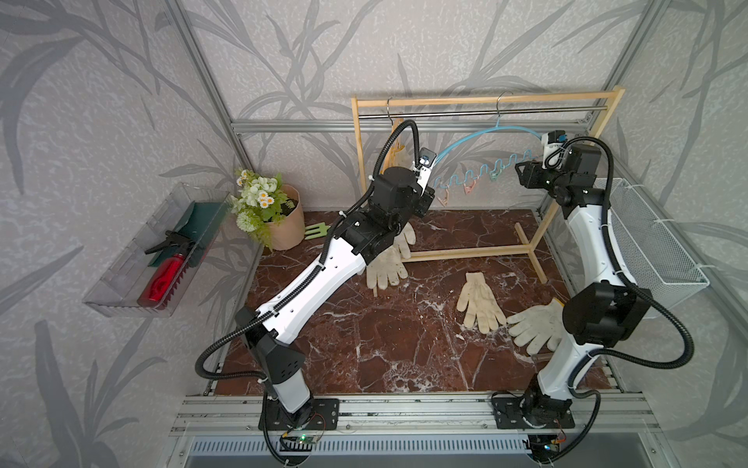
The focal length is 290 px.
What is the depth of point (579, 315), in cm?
51.1
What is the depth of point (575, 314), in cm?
52.6
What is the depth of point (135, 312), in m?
0.551
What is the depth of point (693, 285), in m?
0.589
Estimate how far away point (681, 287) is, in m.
0.592
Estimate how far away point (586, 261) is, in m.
0.549
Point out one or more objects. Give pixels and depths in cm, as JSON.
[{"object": "red spray bottle", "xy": [165, 277], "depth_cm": 60.8}, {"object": "wooden clothes rack", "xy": [616, 92], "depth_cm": 63.9}, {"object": "green trowel scoop", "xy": [196, 226], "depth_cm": 75.1}, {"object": "potted white flower plant", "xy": [271, 209], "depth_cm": 89.0}]
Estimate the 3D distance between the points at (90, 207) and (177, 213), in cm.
21.6
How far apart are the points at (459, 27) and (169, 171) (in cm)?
84.3
